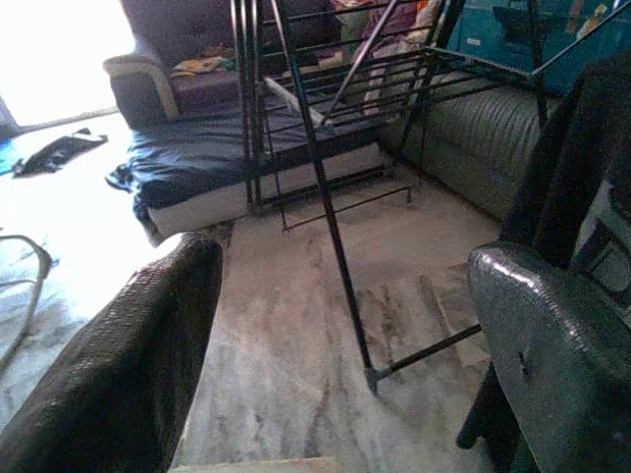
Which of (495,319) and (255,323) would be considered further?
(255,323)

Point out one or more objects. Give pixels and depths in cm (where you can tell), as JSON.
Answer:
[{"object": "purple sofa", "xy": [172, 31]}, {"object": "dark blue mattress", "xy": [194, 152]}, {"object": "black metal drying rack", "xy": [325, 194], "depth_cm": 75.0}]

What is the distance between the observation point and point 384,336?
3.229 ft

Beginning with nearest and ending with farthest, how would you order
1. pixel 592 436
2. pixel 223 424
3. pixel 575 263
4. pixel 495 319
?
pixel 592 436 < pixel 495 319 < pixel 575 263 < pixel 223 424

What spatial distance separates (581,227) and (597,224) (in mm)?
29

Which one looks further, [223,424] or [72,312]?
[72,312]

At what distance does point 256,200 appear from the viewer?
1.366 metres

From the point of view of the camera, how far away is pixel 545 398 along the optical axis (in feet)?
0.228

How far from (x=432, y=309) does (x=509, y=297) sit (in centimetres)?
100.4

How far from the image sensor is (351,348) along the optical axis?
965mm

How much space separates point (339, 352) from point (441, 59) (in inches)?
32.28

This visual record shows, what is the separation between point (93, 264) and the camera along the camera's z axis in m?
1.286

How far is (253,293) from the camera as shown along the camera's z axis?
1.134 meters

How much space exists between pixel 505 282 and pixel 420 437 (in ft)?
2.672

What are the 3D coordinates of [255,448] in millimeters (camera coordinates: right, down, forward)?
(-116, 407, 798)

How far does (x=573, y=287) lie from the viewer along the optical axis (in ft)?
0.233

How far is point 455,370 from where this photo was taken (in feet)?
2.943

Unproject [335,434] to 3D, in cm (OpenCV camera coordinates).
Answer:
(3.9, 38.6, 80.8)
